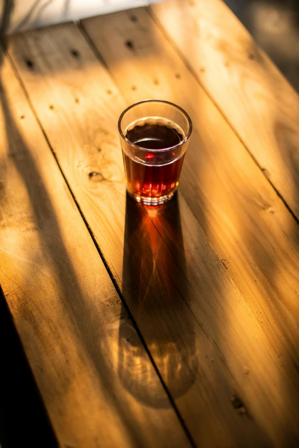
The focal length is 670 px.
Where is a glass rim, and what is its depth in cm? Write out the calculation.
Position in the image: (164, 149)
Opposite edges: (118, 124), (192, 127)
Size in the image = √((192 - 118)² + (127 - 124)²) = 74 px
Actual size ≈ 6.9 cm
Distance from the camera = focal length × actual size / size in the image = 670 × 6.9 / 74 = 62.5 cm
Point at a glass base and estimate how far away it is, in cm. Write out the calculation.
Position in the image: (153, 199)
Opposite edges: (133, 198), (173, 196)
Size in the image = √((173 - 133)² + (198 - 196)²) = 40 px
Actual size ≈ 3.9 cm
Distance from the camera = focal length × actual size / size in the image = 670 × 3.9 / 40 = 65.3 cm
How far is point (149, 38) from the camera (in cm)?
79.4
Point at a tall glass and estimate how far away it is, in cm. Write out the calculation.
Position in the image: (154, 149)
Opposite edges: (150, 203), (156, 99)
Size in the image = √((156 - 150)² + (203 - 99)²) = 104 px
Actual size ≈ 10.1 cm
Distance from the camera = focal length × actual size / size in the image = 670 × 10.1 / 104 = 65.1 cm
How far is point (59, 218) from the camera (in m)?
0.648
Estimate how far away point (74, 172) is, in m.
0.681
